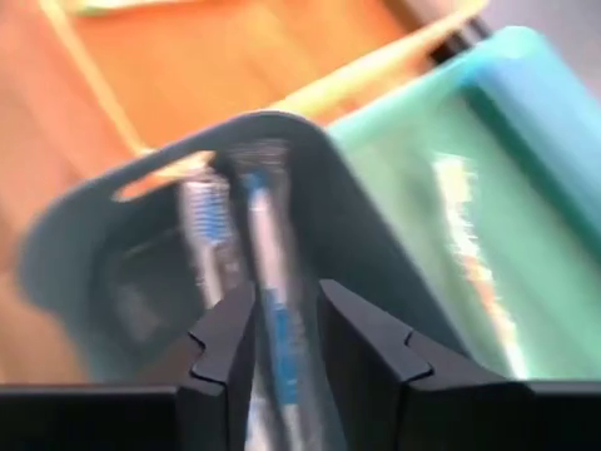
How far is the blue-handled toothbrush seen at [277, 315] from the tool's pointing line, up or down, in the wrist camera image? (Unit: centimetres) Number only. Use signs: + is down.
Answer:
5.4
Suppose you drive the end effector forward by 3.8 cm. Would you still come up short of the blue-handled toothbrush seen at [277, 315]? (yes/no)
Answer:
Yes.
